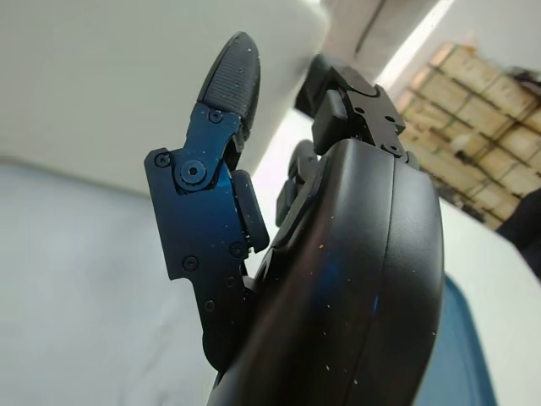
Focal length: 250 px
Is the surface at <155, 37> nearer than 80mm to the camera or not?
no
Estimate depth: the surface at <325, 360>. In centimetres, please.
Roughly 5.1cm from the viewpoint.
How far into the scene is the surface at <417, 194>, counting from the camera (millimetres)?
I'd say 71mm.
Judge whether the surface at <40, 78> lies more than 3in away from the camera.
yes
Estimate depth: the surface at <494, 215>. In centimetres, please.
Depth: 280.4cm.
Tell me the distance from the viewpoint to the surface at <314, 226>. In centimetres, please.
Somewhere near 6.3cm.
